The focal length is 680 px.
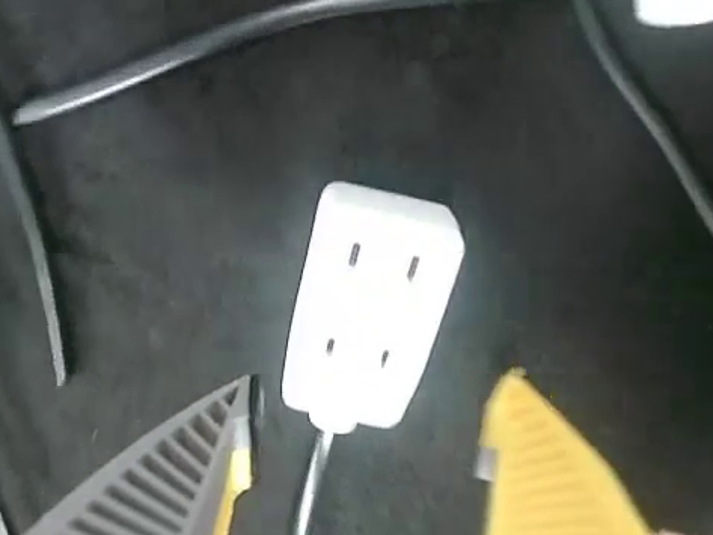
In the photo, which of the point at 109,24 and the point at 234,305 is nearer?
the point at 109,24

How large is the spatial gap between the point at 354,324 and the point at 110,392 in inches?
2.81

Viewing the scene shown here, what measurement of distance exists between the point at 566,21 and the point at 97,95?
0.098 m

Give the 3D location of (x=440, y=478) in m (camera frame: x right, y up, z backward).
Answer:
(0.022, -0.056, -0.183)

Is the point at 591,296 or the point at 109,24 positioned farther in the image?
the point at 591,296

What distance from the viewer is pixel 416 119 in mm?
149

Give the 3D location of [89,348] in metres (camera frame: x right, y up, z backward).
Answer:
(-0.067, -0.020, -0.167)

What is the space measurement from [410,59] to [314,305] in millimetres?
54

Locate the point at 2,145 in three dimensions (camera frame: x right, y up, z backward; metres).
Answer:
(-0.079, 0.027, -0.149)

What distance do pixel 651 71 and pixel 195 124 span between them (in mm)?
95

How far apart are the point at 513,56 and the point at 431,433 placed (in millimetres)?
93

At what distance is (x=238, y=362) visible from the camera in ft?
0.557

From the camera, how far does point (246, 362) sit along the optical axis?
170mm

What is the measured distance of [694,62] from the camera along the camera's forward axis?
0.484 ft

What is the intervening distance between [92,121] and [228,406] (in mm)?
74

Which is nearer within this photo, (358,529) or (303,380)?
(303,380)

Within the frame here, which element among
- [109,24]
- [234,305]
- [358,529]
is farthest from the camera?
[358,529]

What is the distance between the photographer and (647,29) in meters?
0.145

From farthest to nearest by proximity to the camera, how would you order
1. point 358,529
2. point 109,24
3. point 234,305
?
point 358,529, point 234,305, point 109,24

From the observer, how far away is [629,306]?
0.167 metres

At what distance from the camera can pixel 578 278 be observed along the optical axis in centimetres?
16.4

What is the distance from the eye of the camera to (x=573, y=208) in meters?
0.158

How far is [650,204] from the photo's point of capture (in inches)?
6.21
